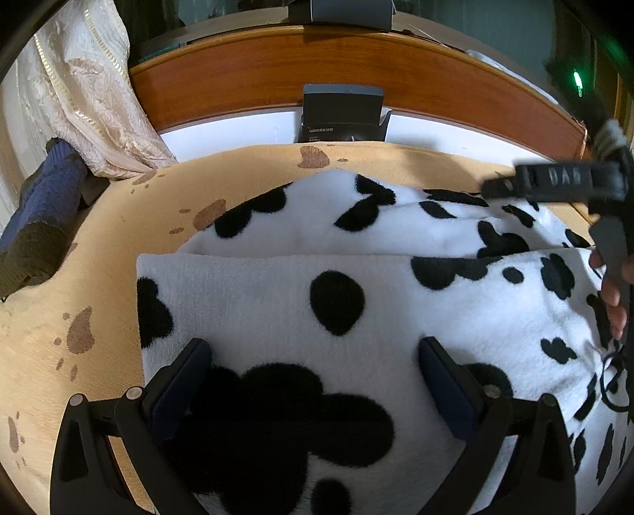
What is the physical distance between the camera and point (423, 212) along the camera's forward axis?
0.547 feet

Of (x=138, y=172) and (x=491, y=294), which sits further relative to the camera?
(x=138, y=172)

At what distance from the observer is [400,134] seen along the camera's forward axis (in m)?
0.287

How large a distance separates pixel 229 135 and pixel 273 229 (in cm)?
22.2

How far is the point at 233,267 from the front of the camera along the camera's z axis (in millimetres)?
120

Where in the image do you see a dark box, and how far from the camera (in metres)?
[341, 115], 0.246 metres

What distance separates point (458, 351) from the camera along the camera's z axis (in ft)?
0.320

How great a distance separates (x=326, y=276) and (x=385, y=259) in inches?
1.33

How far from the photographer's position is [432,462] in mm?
68

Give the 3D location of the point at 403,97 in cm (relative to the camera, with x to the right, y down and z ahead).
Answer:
(11.7, -22.0, 24.3)

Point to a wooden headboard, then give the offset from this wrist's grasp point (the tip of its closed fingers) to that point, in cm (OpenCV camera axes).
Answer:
(357,71), offset (5.3, -26.9, 8.9)

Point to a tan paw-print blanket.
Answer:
[99,277]

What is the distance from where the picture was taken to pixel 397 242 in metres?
0.150

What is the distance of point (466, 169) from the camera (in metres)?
0.267

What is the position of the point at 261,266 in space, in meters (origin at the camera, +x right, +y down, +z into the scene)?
(-0.026, -0.001, 0.121)

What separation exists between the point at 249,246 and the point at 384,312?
0.287 feet

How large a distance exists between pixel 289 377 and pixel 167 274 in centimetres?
8.3

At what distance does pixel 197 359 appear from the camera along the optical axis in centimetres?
8.9

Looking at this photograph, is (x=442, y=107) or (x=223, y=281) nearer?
(x=223, y=281)

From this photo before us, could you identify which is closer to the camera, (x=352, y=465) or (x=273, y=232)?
(x=352, y=465)

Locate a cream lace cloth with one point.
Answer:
(79, 91)
